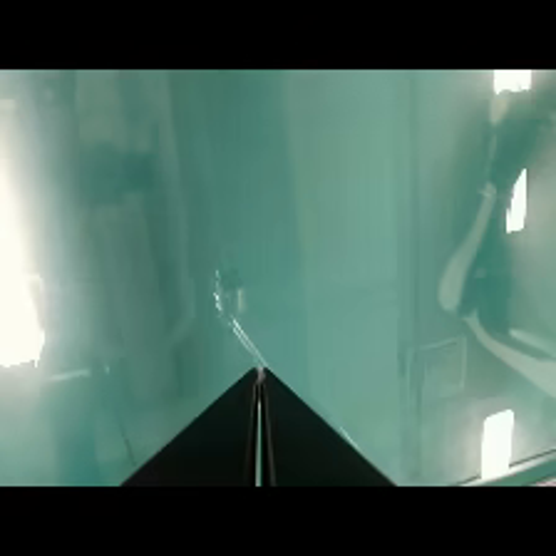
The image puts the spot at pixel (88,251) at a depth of 33.8 cm.
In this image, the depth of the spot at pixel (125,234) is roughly 34.0 cm.
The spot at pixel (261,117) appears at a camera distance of 34.3 cm.
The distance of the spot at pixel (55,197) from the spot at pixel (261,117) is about 12.3 cm.
